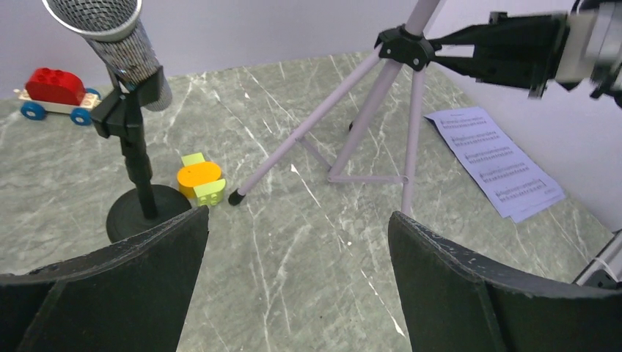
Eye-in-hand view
If the robot must leave behind whichever item appears nearer the top of the photo, which of the orange-and-yellow-green block near (202, 183) or the microphone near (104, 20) does it take? Answer: the orange-and-yellow-green block
A caption banner slides in from one edge of the photo. From which edge, top or bottom, must it come to cover the orange-and-yellow-green block near (202, 183) before the microphone? Answer: bottom
A robot must reject the incorrect claim about distance to the camera. Which does it reject: the microphone is nearer or the orange-and-yellow-green block near (202, 183) is nearer? Answer: the orange-and-yellow-green block is nearer
Sorting detections by x ascending, would the microphone come before or after an object sitting exactly at the image centre? Answer: before
